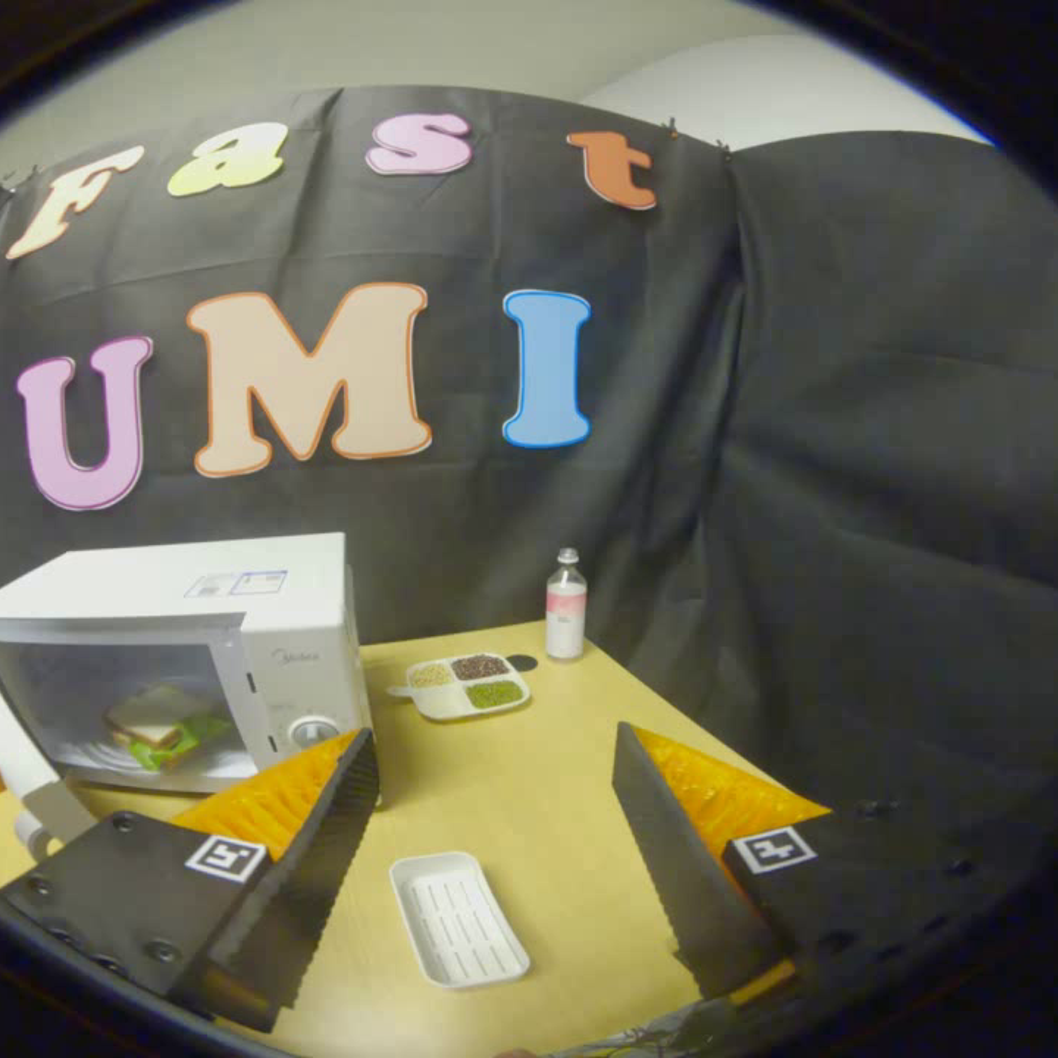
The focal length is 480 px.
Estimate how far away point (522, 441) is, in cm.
76.0
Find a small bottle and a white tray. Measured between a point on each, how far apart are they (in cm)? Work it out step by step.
Small bottle: pixel (565, 585), depth ≈ 70.0 cm
White tray: pixel (440, 700), depth ≈ 60.9 cm
Offset in the image plane ≈ 24.7 cm
Depth offset = 70.0 - 60.9 = 9.1 cm
Distance = √(offset in the image plane² + depth offset²) = √(24.7² + 9.1²) = 26.3 cm
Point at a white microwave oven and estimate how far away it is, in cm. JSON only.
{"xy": [132, 641], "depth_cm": 30.5}
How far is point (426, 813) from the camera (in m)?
0.41
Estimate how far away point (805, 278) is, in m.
0.60
